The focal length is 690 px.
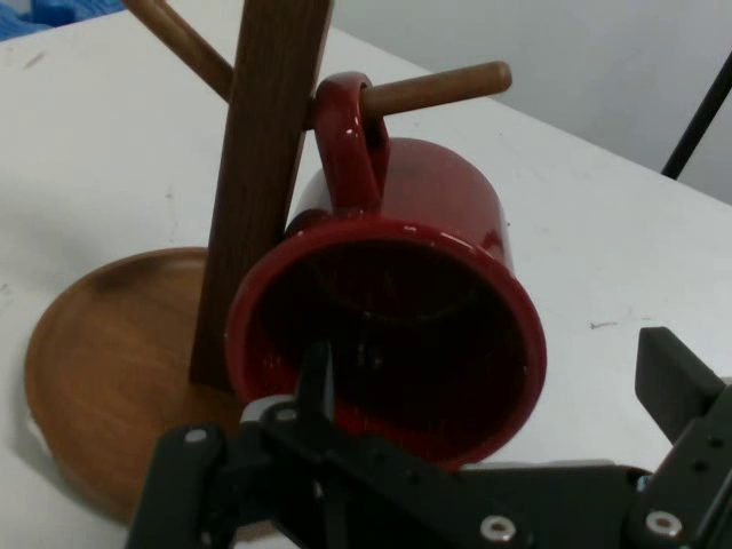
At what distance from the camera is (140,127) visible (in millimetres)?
456

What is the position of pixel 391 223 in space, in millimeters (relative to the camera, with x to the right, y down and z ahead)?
(7, -14, 195)

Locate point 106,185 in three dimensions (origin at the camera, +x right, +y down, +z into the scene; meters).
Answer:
(-0.148, -0.050, 0.398)

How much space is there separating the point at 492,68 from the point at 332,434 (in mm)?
127

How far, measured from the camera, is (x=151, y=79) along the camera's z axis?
1.674ft

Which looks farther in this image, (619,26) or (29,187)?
(619,26)

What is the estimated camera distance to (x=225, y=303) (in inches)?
9.89

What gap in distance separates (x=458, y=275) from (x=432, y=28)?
84.6cm

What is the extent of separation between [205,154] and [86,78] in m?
0.112

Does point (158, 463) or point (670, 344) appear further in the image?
point (670, 344)

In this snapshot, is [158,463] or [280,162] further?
[280,162]

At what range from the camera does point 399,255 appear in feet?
0.892

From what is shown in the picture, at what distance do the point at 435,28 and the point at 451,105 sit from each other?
1.500ft

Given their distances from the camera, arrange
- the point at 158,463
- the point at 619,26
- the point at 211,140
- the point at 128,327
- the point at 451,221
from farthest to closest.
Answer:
the point at 619,26 > the point at 211,140 > the point at 128,327 > the point at 451,221 > the point at 158,463

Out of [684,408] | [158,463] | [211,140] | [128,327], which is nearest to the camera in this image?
[158,463]

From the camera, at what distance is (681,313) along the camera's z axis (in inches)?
18.17

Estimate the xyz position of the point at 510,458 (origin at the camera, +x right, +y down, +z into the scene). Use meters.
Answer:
(0.067, 0.086, 0.324)

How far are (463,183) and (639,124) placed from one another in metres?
0.868

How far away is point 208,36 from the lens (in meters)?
0.595

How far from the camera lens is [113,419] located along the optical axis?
25.9cm

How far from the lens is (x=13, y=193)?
14.61 inches

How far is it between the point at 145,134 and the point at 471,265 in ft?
1.048

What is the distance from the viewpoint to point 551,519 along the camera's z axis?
0.340ft
